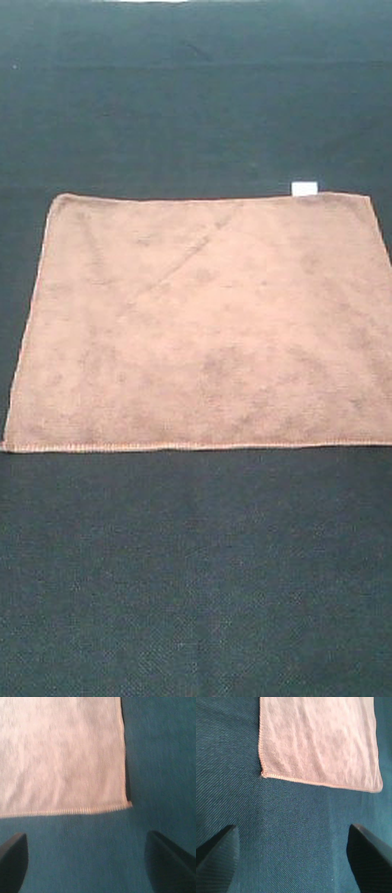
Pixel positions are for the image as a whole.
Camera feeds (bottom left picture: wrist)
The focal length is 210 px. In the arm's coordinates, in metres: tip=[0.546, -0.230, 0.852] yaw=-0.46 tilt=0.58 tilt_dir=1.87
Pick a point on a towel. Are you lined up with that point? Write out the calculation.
Towel: at (33, 753)
Spot straight below the gripper: (124, 827)
Gap right in the image ≈ -0.115 m
Gap up in the image ≈ 0.086 m
Image right, in the arm's axes = (cos(yaw), sin(yaw)) = (cos(-0.46), sin(-0.46)) = (0.896, -0.444)
Image up, in the arm's axes = (-sin(yaw), cos(yaw)) = (0.444, 0.896)
Move = gap right * image right + gap up * image up = -0.115 * (0.896, -0.444) + 0.086 * (0.444, 0.896) = (-0.065, 0.128) m
Target = tip + move = (0.546, -0.230) + (-0.065, 0.128) = (0.481, -0.102) m
Distance to move = sqrt((-0.065)^2 + 0.128^2) = 0.144 m
Lined up (within 0.02 m)? 0.144 >= 0.02, so no
